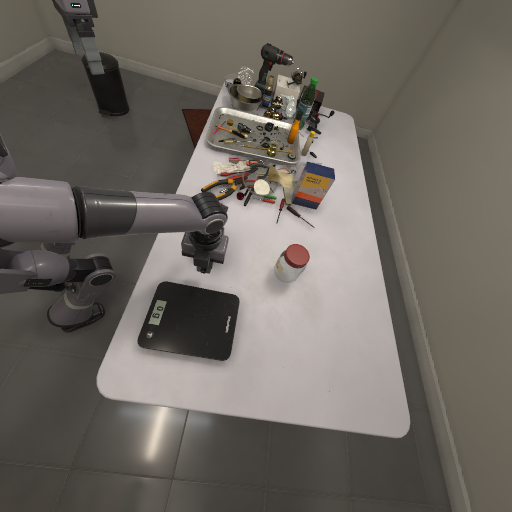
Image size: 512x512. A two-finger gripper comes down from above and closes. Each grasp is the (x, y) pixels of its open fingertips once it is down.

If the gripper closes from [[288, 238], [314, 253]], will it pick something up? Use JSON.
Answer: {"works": false, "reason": "misses"}

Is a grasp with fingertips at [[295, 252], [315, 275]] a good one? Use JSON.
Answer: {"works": false, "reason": "finger_hits_object"}

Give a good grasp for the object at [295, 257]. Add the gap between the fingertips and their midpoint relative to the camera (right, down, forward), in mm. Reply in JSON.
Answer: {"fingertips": [[281, 251], [307, 268]], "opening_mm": 88, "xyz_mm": [108, 11, 659]}

